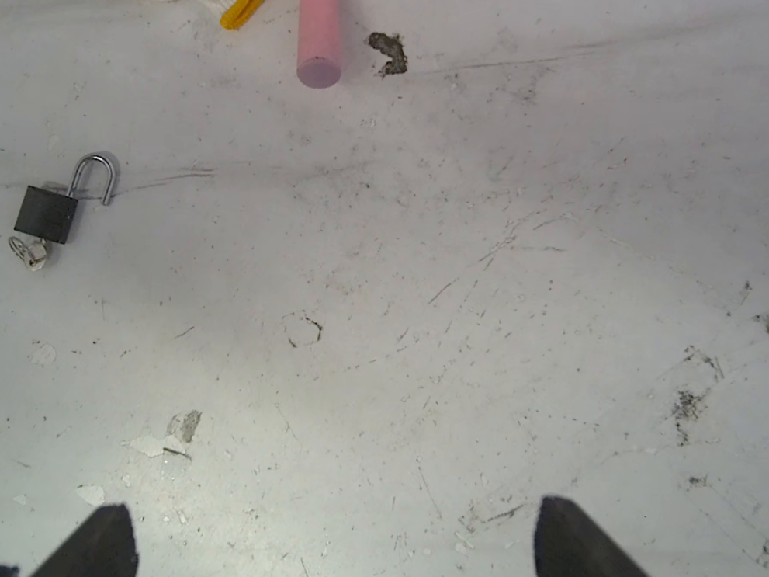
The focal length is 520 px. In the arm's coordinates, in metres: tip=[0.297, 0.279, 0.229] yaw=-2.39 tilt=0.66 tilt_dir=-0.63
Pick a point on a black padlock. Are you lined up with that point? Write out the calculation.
Black padlock: pixel (46, 217)
Where the gripper would land if lowered vertically: (374, 392)
Gap right in the image ≈ -0.203 m
Gap up in the image ≈ 0.098 m
Image right, in the arm's axes = (cos(yaw), sin(yaw)) = (cos(-2.39), sin(-2.39)) = (-0.731, -0.683)
Image up, in the arm's axes = (-sin(yaw), cos(yaw)) = (0.683, -0.731)
Move = gap right × image right + gap up × image up = -0.203 × (-0.731, -0.683) + 0.098 × (0.683, -0.731) = (0.215, 0.067) m
New position = tip + move = (0.297, 0.279) + (0.215, 0.067) = (0.512, 0.346) m
Distance to move = √(0.215² + 0.067²) = 0.225 m
Lined up (within 0.02 m)? 0.225 ≥ 0.02, so no
